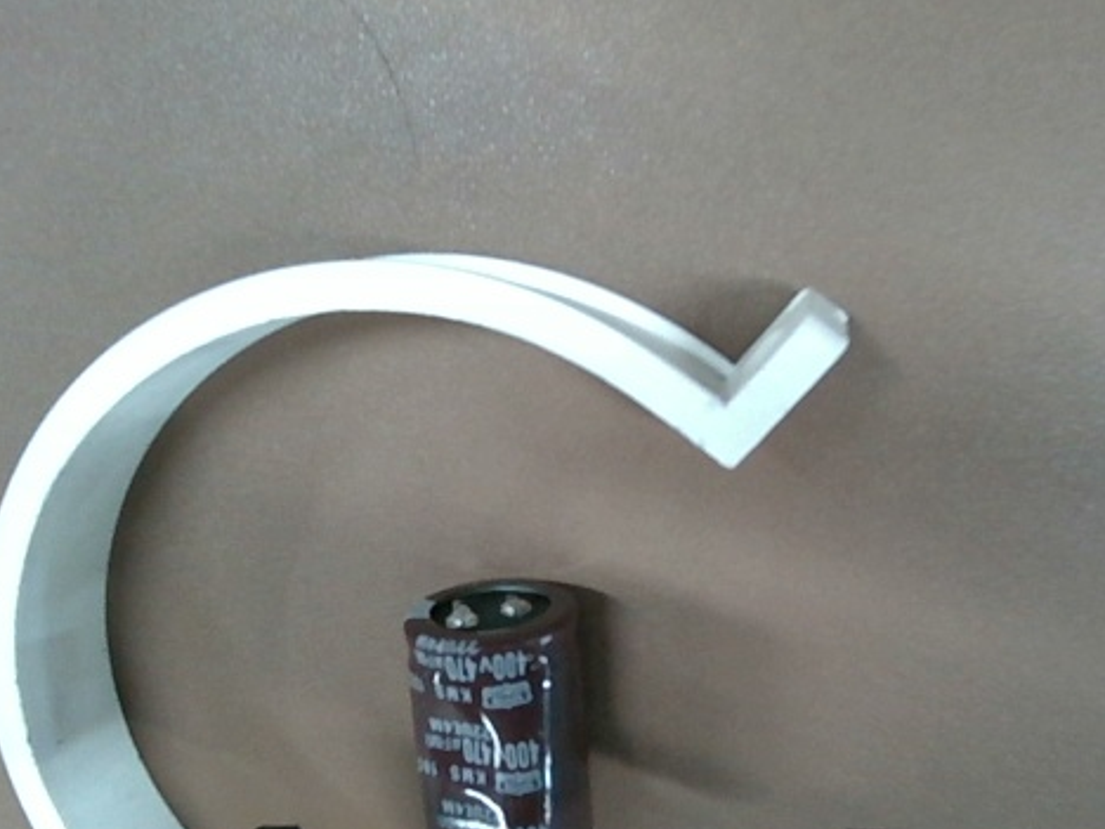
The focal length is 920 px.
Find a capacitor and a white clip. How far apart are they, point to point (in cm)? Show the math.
Capacitor: pixel (501, 759), depth ≈ 15.3 cm
White clip: pixel (79, 501), depth ≈ 16.3 cm
Difference across the image ≈ 8.9 cm
Depth difference = 16.3 - 15.3 = 1.0 cm
Straight-line distance = sqrt(difference across the image^2 + depth difference^2) = sqrt(8.9^2 + 1.0^2) = 9.0 cm
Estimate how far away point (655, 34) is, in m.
0.142
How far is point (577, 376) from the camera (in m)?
0.160
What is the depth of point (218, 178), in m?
0.156
